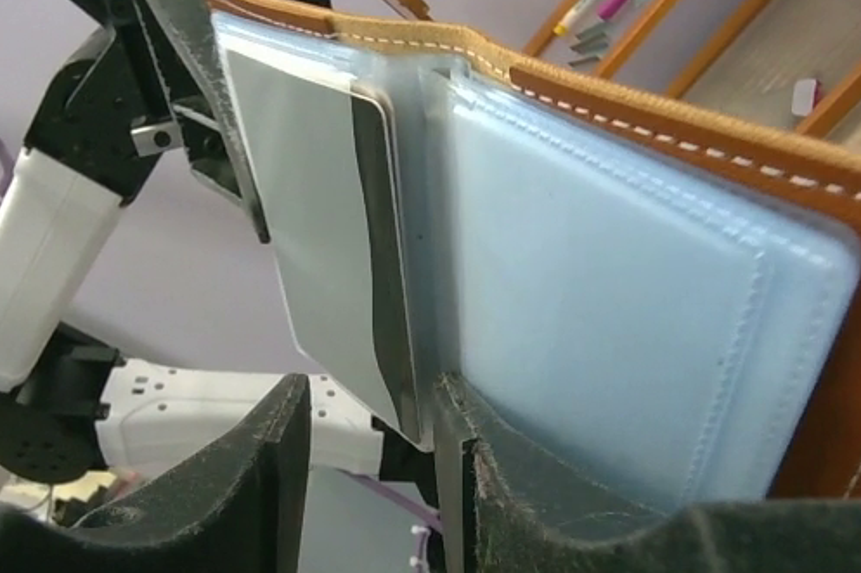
[request] Is the gap between the fingertips and the dark glossy credit card @ x=381, y=238 smaller than 87 millimeters?
(A) No
(B) Yes
[reply] (B)
